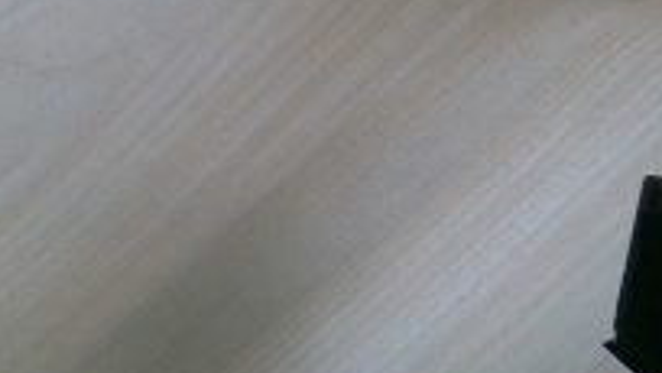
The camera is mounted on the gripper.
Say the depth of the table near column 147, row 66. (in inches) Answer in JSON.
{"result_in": 6.4}
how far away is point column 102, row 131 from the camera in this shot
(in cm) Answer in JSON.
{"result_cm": 15.9}
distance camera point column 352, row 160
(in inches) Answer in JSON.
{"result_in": 6.7}
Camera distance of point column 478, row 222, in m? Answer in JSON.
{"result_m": 0.175}
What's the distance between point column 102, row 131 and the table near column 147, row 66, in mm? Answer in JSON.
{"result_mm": 19}
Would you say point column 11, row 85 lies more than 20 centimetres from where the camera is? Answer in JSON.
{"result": false}
